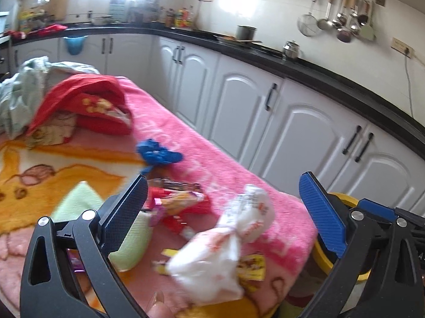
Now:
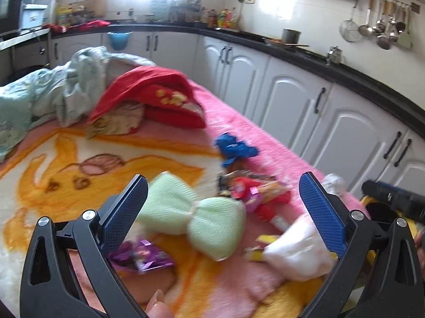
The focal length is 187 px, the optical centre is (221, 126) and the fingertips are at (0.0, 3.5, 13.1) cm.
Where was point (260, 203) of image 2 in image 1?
[165, 215]
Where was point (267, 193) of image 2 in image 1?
[172, 205]
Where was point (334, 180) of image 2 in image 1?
[252, 191]
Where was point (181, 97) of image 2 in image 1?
[106, 104]
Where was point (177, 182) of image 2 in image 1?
[89, 192]
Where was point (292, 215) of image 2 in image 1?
[203, 229]
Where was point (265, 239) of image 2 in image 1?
[170, 254]
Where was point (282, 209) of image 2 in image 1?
[199, 220]
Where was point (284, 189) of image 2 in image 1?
[195, 200]
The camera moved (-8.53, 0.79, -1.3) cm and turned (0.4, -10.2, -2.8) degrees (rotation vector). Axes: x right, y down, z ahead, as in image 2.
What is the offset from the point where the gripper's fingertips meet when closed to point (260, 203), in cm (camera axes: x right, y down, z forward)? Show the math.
Same point in image 1: (165, 215)
Lens distortion: too large to triangulate
Depth ≈ 22.3 cm
Right of the camera ≈ 5.1 cm
Down from the camera ≈ 10.0 cm
From the fingertips = (right, down, depth) − fingertips = (5.1, 10.0, 22.3) − (0.0, 3.5, 13.1) = (5.1, 6.5, 9.2) cm
Is that point where the fingertips would close? no
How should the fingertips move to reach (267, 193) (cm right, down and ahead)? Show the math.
Same point in image 1: (172, 205)
Lens distortion: too large to triangulate
Depth ≈ 22.1 cm
Right of the camera ≈ 6.0 cm
Down from the camera ≈ 8.6 cm
From the fingertips = (right, down, depth) − fingertips = (6.0, 8.6, 22.1) − (0.0, 3.5, 13.1) = (6.0, 5.1, 9.0) cm
Is that point where the fingertips would close? no
